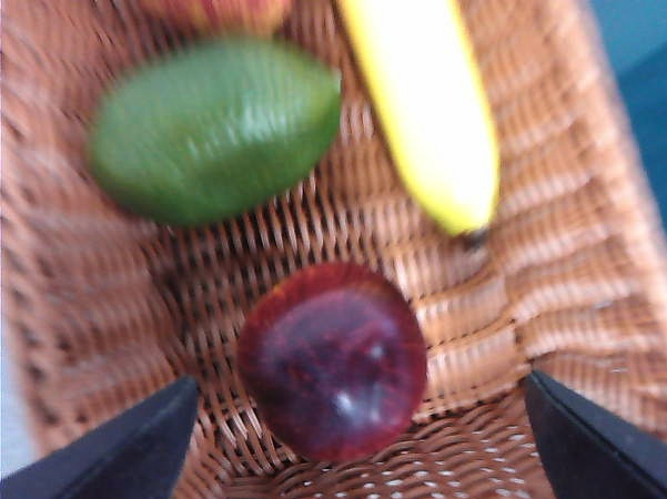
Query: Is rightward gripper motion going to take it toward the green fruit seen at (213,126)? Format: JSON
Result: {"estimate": false}
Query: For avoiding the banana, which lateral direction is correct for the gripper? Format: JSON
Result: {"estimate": "left"}
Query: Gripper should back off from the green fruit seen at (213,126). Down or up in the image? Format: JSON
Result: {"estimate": "down"}
